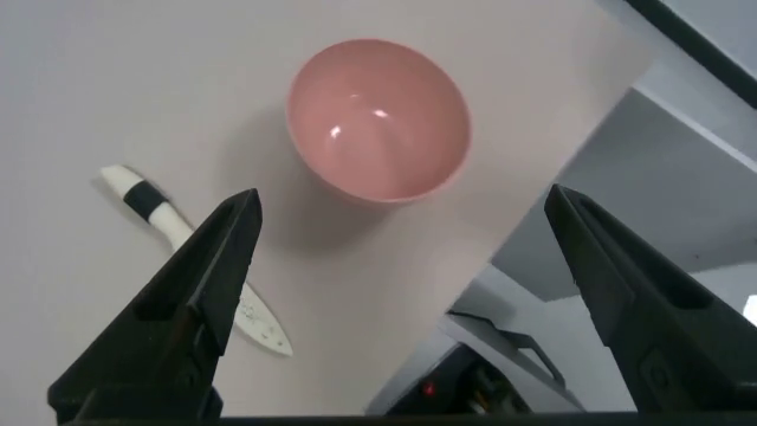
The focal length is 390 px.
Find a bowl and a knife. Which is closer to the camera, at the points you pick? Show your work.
Bowl: pixel (379, 118), depth ≈ 36.9 cm
Knife: pixel (257, 320), depth ≈ 29.0 cm
Comparison: 29.0 < 36.9
Closer to the camera: knife
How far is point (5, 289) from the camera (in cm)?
27.2
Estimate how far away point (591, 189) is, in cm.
68.7
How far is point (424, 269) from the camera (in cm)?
34.1
